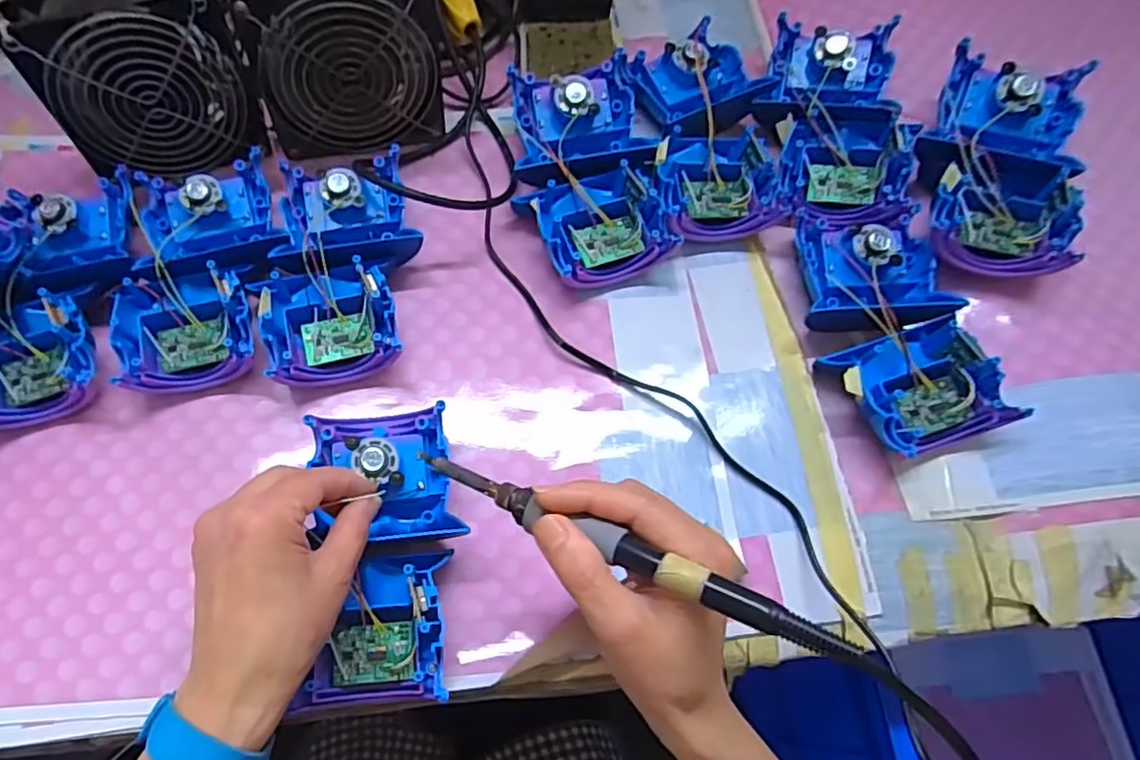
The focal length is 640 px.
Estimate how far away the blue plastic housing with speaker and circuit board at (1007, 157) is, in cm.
42.4
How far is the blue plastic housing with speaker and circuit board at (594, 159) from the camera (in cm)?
44.0
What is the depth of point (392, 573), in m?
0.34
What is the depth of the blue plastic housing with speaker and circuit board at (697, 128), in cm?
45.7
